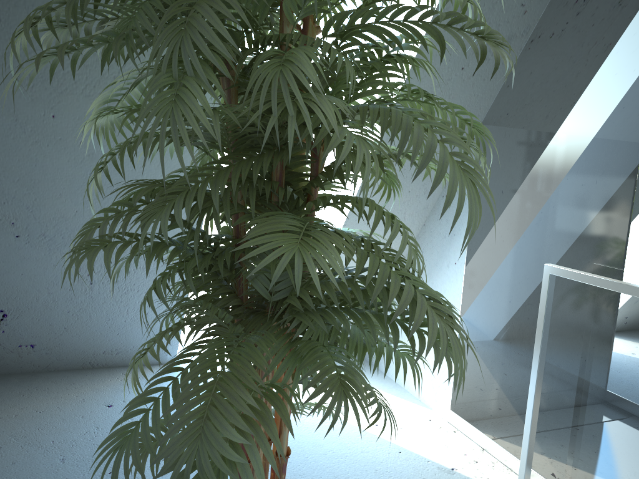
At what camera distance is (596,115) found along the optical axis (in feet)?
6.05

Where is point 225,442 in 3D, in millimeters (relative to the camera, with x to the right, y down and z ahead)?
(-133, 288, 784)

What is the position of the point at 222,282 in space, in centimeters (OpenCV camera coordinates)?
(-21, 9, 118)

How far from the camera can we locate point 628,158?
173 centimetres

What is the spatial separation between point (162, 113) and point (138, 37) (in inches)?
11.9

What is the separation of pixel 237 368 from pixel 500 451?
1.73 meters

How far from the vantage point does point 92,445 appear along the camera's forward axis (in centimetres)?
216

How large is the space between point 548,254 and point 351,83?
1361 mm

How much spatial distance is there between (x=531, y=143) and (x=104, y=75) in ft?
5.09

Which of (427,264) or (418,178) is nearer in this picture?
(418,178)

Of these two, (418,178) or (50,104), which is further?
(418,178)

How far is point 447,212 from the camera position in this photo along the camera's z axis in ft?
8.55

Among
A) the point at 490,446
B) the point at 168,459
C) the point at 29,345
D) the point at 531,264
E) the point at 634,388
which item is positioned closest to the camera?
the point at 168,459

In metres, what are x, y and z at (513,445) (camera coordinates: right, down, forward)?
(0.76, 0.81, 2.18)

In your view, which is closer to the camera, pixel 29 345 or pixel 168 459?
pixel 168 459

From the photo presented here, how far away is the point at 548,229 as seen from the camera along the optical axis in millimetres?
2030

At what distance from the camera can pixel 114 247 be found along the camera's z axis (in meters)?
1.00

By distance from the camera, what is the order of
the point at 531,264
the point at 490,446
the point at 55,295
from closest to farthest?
the point at 531,264, the point at 490,446, the point at 55,295

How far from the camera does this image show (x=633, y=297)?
1712 mm

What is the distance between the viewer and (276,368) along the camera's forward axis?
4.49ft

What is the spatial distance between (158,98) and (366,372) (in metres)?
2.57

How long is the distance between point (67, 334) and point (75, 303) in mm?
240

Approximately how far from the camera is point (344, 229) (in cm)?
140
